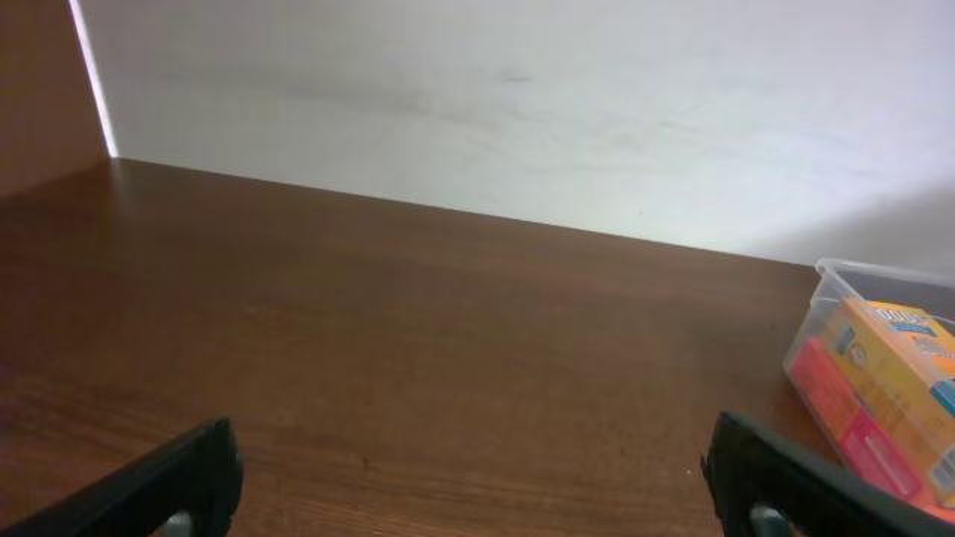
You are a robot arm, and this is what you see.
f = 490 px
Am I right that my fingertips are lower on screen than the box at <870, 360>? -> yes
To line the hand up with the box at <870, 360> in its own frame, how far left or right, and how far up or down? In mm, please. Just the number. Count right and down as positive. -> +265, +125
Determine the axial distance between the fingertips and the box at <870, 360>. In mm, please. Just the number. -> 194
